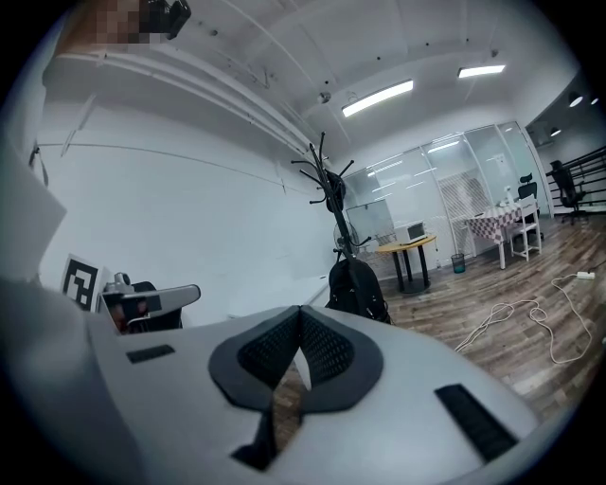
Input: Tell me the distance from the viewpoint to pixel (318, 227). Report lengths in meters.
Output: 2.81m.
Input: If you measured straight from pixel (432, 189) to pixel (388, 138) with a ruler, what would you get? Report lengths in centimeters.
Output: 138cm.
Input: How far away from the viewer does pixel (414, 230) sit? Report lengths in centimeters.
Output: 168cm.
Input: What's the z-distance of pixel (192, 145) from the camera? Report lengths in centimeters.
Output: 109cm.
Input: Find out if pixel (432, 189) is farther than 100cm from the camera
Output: Yes.
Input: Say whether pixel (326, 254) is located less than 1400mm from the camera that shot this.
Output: No.
